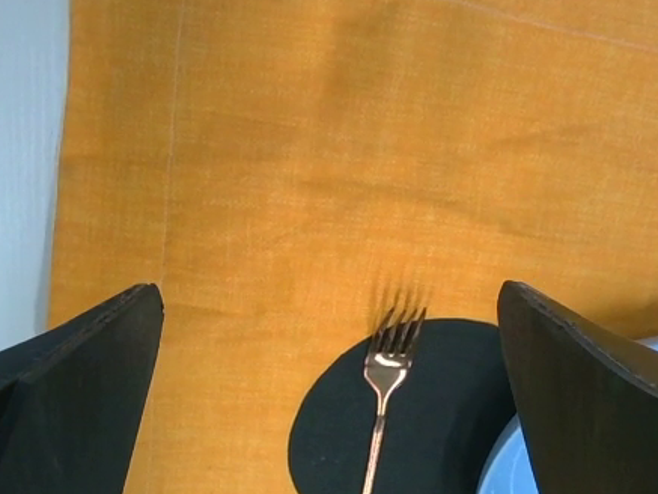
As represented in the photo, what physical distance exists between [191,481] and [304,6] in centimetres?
24.6

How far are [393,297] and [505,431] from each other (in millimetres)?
101

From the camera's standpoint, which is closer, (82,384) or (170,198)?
(82,384)

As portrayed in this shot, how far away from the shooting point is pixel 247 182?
257 mm

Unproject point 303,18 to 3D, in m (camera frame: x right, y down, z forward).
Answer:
(-0.010, -0.092, 0.233)

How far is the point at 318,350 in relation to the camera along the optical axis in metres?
0.296

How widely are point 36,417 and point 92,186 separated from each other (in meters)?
0.181

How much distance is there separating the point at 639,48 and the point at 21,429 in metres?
0.271

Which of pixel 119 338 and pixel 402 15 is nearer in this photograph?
pixel 119 338

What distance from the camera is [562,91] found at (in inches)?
10.12

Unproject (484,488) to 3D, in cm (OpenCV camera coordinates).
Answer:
(8.0, 12.5, 30.8)

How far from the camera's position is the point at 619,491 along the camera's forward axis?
8.9 cm

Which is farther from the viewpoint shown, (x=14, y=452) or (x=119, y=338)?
(x=119, y=338)

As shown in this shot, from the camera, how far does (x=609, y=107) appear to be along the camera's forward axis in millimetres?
262

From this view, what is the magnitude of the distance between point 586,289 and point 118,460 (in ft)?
0.810

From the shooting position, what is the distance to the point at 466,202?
0.272m

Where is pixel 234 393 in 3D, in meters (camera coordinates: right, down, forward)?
(-0.048, 0.074, 0.299)

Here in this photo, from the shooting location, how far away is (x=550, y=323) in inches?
4.54

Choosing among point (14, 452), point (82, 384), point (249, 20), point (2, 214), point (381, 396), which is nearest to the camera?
point (14, 452)

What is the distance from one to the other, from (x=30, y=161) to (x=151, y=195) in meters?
0.052

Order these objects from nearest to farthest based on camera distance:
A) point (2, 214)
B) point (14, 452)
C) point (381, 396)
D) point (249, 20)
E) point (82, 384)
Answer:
point (14, 452)
point (82, 384)
point (249, 20)
point (2, 214)
point (381, 396)

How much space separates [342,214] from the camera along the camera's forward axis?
0.876 feet

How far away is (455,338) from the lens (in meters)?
0.301
